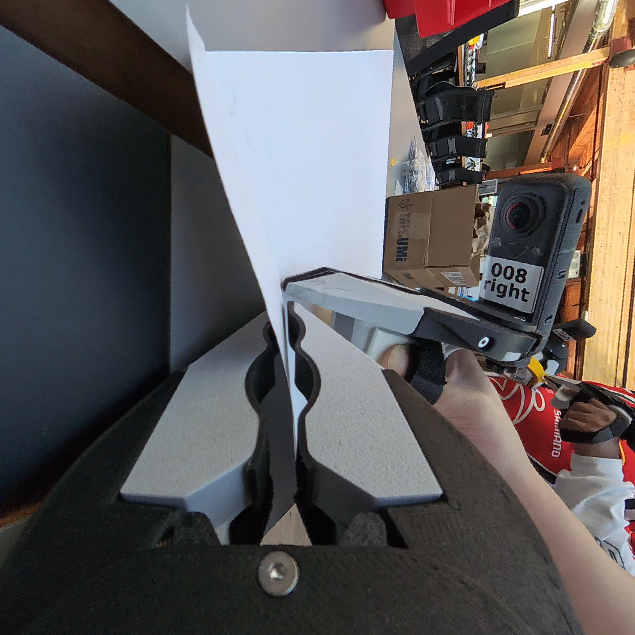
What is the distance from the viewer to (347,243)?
0.246 metres

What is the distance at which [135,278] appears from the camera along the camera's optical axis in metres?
0.088

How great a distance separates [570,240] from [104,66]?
0.236 metres

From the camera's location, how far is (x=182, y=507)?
0.194ft

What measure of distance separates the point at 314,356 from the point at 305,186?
0.111m

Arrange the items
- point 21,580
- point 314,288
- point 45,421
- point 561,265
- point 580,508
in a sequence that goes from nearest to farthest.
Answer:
point 21,580
point 45,421
point 314,288
point 561,265
point 580,508

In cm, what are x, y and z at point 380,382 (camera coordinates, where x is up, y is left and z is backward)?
(-1.8, -1.7, -9.3)

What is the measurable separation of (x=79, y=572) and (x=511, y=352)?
0.194m

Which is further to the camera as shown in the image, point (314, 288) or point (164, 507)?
point (314, 288)

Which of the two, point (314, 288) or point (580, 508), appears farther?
point (580, 508)

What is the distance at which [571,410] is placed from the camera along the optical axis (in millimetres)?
658

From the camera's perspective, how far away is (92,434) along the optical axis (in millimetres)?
77

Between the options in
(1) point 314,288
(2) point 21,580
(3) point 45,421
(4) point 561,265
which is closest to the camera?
(2) point 21,580

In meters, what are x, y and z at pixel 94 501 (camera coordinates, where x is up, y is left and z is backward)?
(-0.035, 0.042, -0.058)

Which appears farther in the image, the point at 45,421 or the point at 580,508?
the point at 580,508

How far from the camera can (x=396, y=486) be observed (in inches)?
2.58

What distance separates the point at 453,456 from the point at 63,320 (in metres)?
0.090

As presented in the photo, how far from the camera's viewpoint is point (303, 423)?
0.077m

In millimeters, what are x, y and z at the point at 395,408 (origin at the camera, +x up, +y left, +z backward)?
(-23, -19, -84)

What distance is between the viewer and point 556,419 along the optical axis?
74.0cm

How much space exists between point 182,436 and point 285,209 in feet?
0.388

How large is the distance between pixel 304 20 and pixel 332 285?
0.430 feet

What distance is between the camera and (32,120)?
6.6 centimetres
